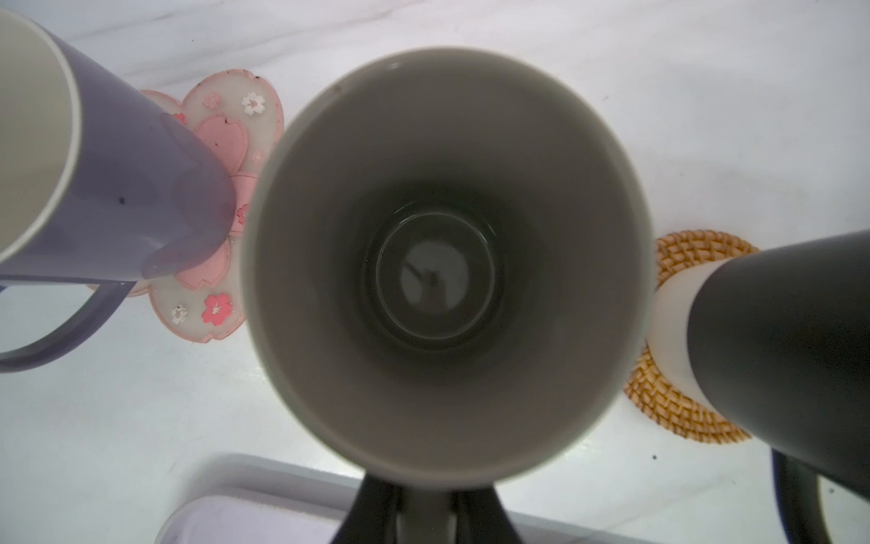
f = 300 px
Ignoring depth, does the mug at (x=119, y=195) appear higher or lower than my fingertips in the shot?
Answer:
higher
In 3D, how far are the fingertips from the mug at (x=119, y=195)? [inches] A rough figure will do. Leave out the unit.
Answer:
5
